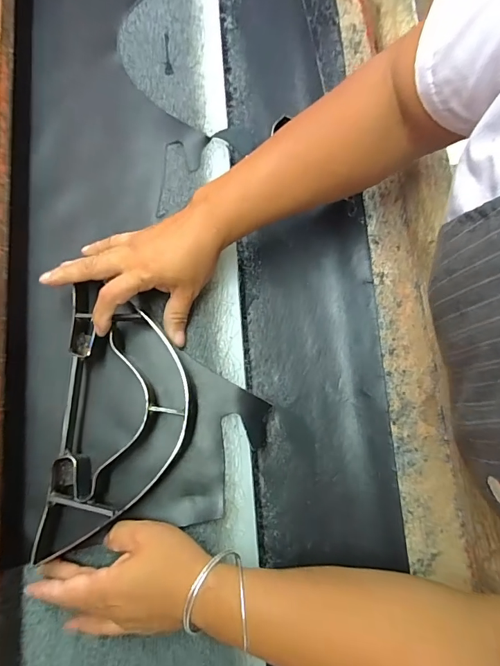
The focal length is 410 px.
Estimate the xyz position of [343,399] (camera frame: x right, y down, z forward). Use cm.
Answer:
(9.6, 6.8, 42.8)

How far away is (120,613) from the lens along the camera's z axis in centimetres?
31.7

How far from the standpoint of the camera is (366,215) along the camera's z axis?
0.463 metres

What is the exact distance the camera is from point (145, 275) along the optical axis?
1.211ft

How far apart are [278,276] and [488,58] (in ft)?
0.864

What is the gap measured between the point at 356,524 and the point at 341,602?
11.4cm

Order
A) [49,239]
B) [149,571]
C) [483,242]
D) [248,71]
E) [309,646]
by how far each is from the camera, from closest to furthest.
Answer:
[483,242]
[309,646]
[149,571]
[49,239]
[248,71]

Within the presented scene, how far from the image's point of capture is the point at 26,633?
36.8 cm

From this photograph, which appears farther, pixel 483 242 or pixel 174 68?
pixel 174 68

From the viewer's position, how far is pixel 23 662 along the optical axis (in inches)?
14.33

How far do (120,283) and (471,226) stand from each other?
0.895ft

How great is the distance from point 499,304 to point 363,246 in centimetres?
23.3

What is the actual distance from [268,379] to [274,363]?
18 mm

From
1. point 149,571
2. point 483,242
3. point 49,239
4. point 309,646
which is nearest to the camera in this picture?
point 483,242

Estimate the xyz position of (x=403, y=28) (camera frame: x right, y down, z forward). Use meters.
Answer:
(0.176, -0.349, 0.474)

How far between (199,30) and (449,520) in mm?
600

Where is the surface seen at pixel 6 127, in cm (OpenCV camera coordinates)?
(-23.9, -20.2, 40.6)

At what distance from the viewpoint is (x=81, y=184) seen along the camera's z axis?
1.526 feet

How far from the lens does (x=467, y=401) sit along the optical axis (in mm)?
265

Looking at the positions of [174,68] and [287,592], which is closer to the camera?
[287,592]

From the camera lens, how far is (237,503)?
383mm

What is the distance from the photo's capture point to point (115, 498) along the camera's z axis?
383mm

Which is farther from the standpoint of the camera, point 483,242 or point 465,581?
point 465,581
